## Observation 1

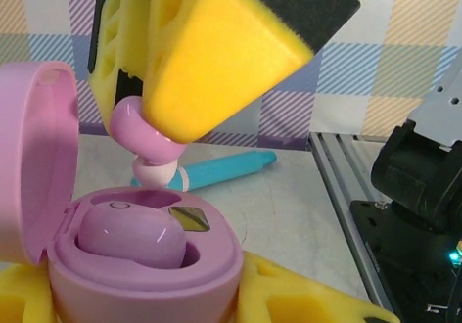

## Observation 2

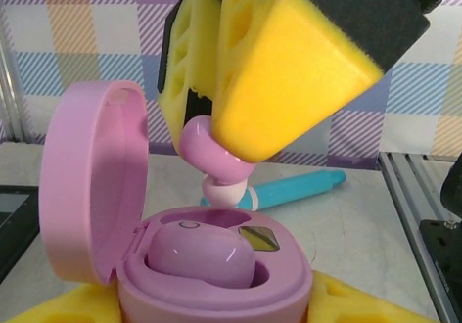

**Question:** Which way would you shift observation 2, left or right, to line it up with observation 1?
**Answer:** left

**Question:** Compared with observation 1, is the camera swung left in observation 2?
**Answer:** yes

